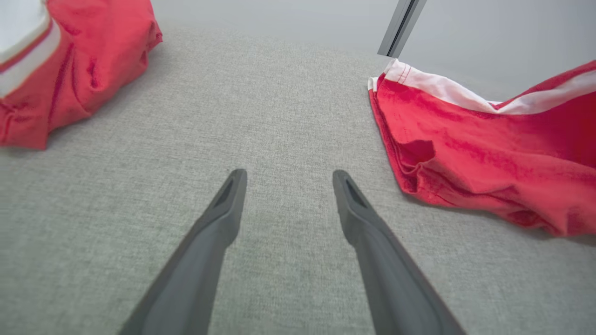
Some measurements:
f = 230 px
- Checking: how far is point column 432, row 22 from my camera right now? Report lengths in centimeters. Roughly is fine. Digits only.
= 57
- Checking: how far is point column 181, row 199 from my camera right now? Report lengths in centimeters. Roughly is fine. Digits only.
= 13
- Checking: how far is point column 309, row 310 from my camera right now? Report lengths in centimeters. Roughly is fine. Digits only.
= 11
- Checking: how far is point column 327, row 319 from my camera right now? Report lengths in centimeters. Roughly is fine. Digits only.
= 11
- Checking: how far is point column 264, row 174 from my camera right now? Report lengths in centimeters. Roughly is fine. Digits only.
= 15
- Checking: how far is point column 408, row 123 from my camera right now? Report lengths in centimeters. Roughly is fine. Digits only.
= 20
